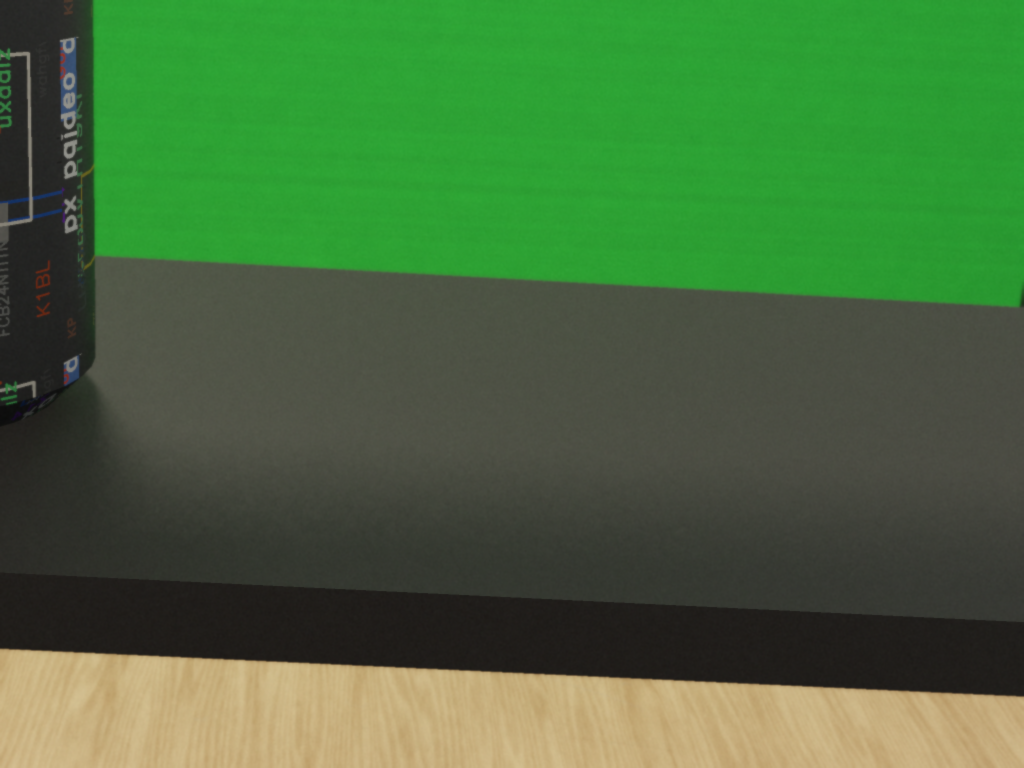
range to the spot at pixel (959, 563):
26.1 cm
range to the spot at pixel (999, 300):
102.4 cm
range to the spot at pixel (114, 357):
33.4 cm
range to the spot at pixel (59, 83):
28.1 cm
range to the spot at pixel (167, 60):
94.1 cm
